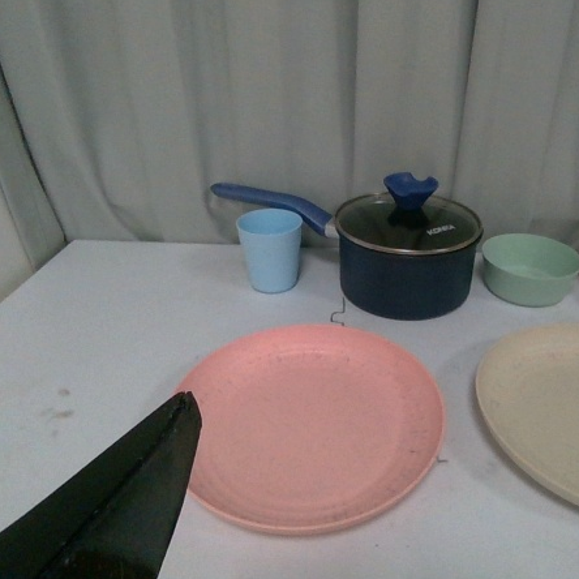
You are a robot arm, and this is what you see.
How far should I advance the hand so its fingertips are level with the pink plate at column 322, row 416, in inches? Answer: About 10.1 inches.
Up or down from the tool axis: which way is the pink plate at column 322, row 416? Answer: Down.
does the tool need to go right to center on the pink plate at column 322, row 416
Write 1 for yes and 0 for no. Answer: 0
